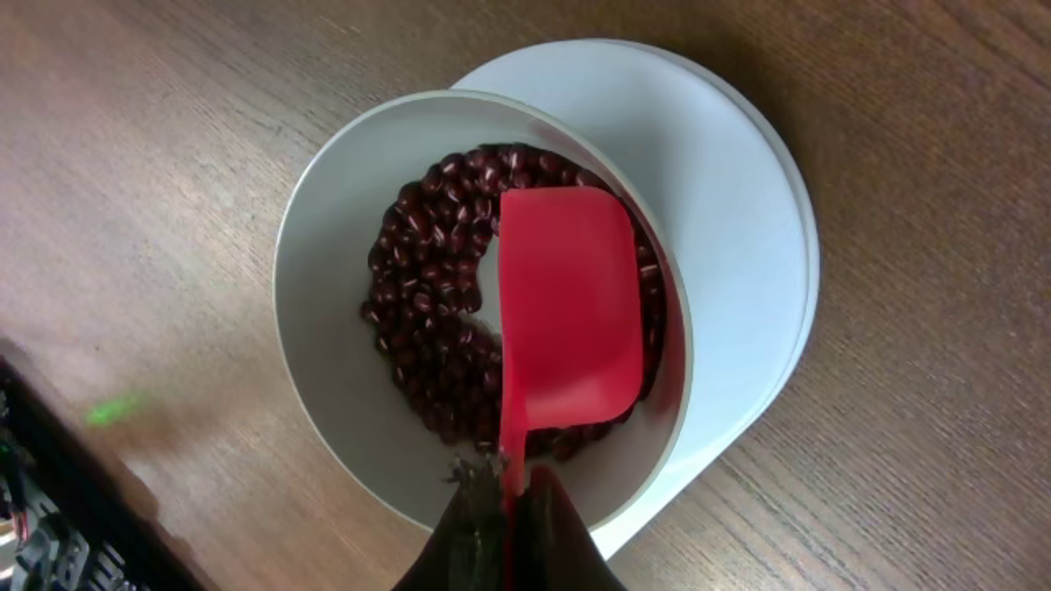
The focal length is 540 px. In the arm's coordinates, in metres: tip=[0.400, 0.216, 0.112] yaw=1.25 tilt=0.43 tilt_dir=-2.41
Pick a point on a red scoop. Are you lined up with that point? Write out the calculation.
Red scoop: pixel (570, 322)
Spot straight below the gripper: (638, 322)
Offset right in the picture ≈ 0.001 m
Offset up in the picture ≈ 0.025 m
Picture right, in the arm's axes = (cos(yaw), sin(yaw)) = (cos(1.25), sin(1.25)) = (0.315, 0.949)
Picture up, in the arm's axes = (-sin(yaw), cos(yaw)) = (-0.949, 0.315)
Move = offset right * picture right + offset up * picture up = 0.001 * (0.315, 0.949) + 0.025 * (-0.949, 0.315) = (-0.023, 0.009) m
Goal = tip + move = (0.400, 0.216) + (-0.023, 0.009) = (0.377, 0.225) m
Length of the move = sqrt((-0.023)^2 + 0.009^2) = 0.025 m
Lined up (within 0.02 m)? 0.025 >= 0.02, so no
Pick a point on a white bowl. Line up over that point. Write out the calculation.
White bowl: pixel (424, 125)
Spot straight below the gripper: (638, 322)
Offset right in the picture ≈ -0.048 m
Offset up in the picture ≈ 0.067 m
Picture right, in the arm's axes = (cos(yaw), sin(yaw)) = (cos(1.25), sin(1.25)) = (0.315, 0.949)
Picture up, in the arm's axes = (-sin(yaw), cos(yaw)) = (-0.949, 0.315)
Move = offset right * picture right + offset up * picture up = -0.048 * (0.315, 0.949) + 0.067 * (-0.949, 0.315) = (-0.079, -0.024) m
Goal = tip + move = (0.400, 0.216) + (-0.079, -0.024) = (0.321, 0.192) m
Length of the move = sqrt((-0.079)^2 + (-0.024)^2) = 0.083 m
Lined up already (within 0.02 m)? 0.083 >= 0.02, so no
